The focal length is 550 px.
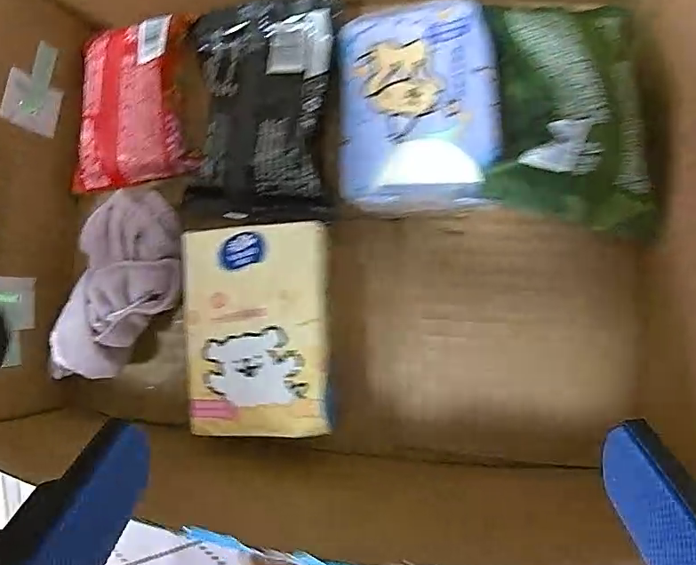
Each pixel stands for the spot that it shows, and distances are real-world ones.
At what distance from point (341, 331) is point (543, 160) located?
12.4 centimetres

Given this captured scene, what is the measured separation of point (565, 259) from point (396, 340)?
8.8 cm

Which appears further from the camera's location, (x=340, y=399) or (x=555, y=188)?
(x=340, y=399)

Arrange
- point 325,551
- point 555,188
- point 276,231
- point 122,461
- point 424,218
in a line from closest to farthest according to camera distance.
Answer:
point 122,461 < point 325,551 < point 555,188 < point 276,231 < point 424,218

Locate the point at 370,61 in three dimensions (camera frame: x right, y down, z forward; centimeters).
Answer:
(0.9, -10.0, 23.5)

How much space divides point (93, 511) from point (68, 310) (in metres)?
0.20

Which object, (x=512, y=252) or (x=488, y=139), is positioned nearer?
(x=488, y=139)

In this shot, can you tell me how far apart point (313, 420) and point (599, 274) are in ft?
0.47

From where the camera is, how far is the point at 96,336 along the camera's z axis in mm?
247

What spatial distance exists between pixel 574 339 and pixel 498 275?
0.154 feet

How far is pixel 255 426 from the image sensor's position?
0.741 feet

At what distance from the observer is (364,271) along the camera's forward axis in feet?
0.86

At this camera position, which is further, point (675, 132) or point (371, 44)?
point (371, 44)

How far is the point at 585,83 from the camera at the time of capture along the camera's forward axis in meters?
0.20

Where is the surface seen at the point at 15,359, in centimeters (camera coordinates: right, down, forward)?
(-18.3, 4.3, 25.9)

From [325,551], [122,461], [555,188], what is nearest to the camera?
[122,461]

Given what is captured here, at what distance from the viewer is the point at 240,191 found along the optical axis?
0.26m

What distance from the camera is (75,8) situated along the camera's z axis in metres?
0.26

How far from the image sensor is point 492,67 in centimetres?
21.8

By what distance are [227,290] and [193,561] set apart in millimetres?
181

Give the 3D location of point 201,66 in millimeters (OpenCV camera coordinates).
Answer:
(-81, -116, 274)

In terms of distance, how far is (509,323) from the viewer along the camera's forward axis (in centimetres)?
24.5

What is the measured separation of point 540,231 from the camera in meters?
0.24
